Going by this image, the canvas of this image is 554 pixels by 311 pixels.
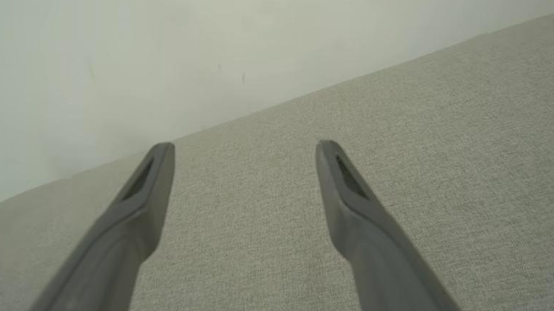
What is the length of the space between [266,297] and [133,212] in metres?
0.176

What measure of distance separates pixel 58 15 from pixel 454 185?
688 mm

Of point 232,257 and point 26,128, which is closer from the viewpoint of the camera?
point 232,257

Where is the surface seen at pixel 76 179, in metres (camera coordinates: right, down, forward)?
(-0.314, 0.037, 0.535)

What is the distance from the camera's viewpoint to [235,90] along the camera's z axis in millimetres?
665

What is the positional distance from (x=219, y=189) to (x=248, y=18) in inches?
14.46

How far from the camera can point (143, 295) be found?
27.5cm

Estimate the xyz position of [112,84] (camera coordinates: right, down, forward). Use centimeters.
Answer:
(-32.2, -14.0, 66.8)

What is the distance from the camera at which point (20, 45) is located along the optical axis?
2.093 feet

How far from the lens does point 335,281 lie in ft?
0.748

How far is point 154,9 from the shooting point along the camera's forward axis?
595 millimetres

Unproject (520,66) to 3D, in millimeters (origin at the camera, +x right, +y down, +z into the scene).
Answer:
(233, -85, 342)

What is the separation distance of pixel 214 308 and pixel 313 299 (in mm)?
69

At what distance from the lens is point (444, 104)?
33.1 cm

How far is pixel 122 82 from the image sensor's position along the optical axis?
2.184 feet

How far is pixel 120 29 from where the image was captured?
2.018 ft

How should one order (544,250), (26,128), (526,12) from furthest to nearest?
(26,128), (526,12), (544,250)

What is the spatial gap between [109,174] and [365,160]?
370mm

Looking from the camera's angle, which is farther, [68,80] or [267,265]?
[68,80]

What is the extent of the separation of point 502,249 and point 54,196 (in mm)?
539

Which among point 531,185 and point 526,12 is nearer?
point 531,185

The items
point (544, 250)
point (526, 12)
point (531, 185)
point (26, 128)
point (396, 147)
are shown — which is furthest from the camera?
point (26, 128)

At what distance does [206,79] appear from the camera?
0.655 metres
